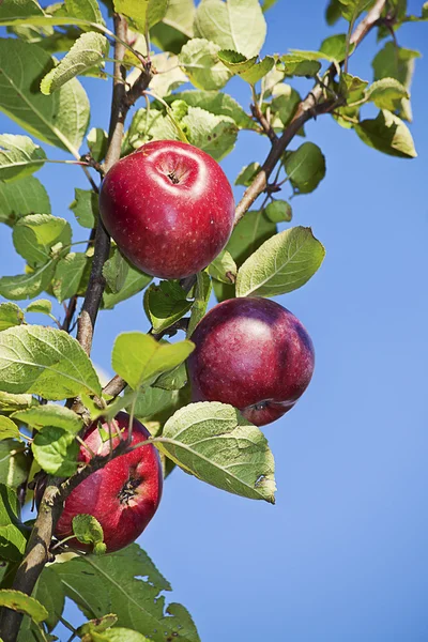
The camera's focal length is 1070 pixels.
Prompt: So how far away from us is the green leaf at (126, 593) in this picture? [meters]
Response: It's about 0.607 meters away.

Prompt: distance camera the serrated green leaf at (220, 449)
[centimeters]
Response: 53.5 centimeters or so.

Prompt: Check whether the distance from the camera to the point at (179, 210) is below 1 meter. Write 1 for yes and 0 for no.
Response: 1

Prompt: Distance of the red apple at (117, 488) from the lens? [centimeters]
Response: About 57.8 centimeters.

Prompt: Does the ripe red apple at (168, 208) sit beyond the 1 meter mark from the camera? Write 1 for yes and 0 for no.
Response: 0

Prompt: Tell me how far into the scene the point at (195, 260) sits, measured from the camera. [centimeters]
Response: 57.3 centimeters.

